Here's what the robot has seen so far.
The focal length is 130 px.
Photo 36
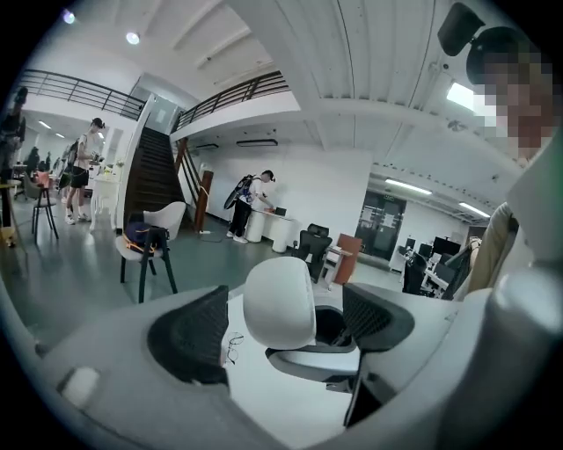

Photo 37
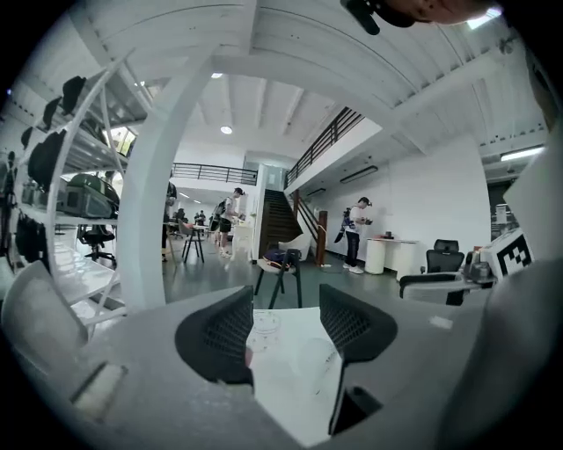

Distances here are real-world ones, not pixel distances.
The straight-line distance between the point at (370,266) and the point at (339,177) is 273 cm.
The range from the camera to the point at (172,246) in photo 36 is 157 cm.
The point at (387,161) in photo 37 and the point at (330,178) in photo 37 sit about 183 cm from each other.
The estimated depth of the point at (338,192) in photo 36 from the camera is 257 cm.
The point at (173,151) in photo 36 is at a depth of 345 cm.
